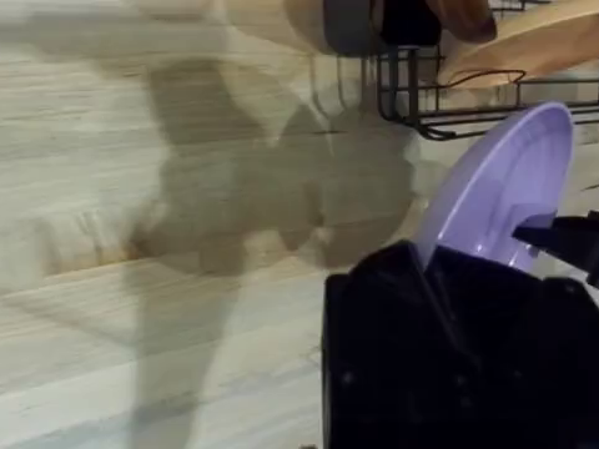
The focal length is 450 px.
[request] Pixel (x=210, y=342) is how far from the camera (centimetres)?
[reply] 43.3
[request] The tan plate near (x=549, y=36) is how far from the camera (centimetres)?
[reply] 41.8
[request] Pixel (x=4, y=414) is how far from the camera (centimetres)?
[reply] 37.4
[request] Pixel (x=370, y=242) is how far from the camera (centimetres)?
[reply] 48.5
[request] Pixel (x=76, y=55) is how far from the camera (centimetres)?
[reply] 34.9
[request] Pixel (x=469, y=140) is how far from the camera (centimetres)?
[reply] 51.5
